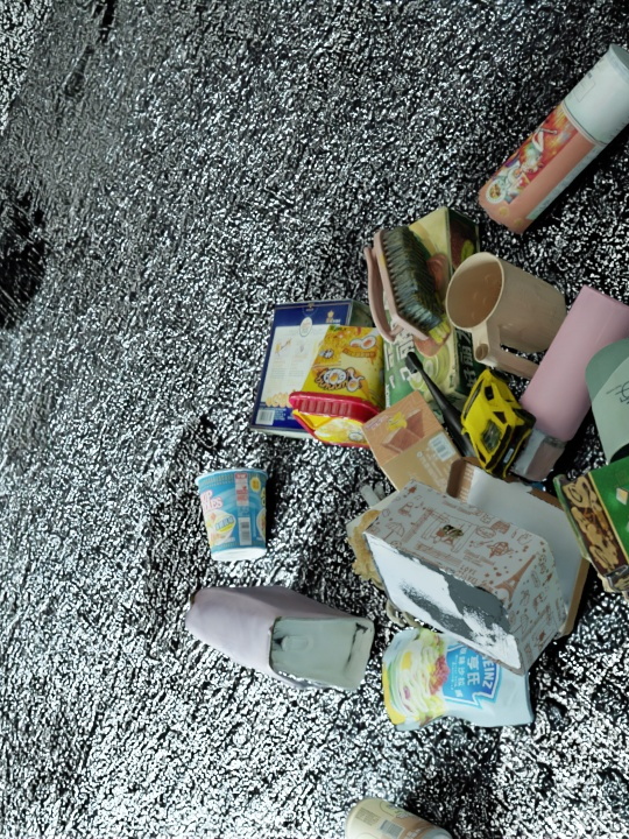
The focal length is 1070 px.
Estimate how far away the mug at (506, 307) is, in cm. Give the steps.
Edge pixels: (447, 287), (552, 341)
Actual size across the line of sight ≈ 12.4 cm
Size in the image = √((552 − 447)² + (341 − 287)²) = 118 px
Depth = focal length × actual size ÷ size in the image = 1070 × 12.4 ÷ 118 = 112.4 cm
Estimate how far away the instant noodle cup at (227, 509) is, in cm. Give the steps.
Edge pixels: (232, 469), (232, 561)
Actual size across the line of sight ≈ 12.4 cm
Size in the image = 561 − 469 = 92 px
Depth = focal length × actual size ÷ size in the image = 1070 × 12.4 ÷ 92 = 144.2 cm
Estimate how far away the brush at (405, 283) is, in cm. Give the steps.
Edge pixels: (400, 225), (416, 339)
Actual size across the line of sight ≈ 13.0 cm
Size in the image = √((416 − 400)² + (339 − 225)²) = 115 px
Depth = focal length × actual size ÷ size in the image = 1070 × 13.0 ÷ 115 = 121.0 cm
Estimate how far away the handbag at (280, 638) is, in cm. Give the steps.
Edge pixels: (192, 600), (366, 667)
Actual size across the line of sight ≈ 22.1 cm
Size in the image = √((366 − 192)² + (667 − 600)²) = 186 px
Depth = focal length × actual size ÷ size in the image = 1070 × 22.1 ÷ 186 = 127.1 cm
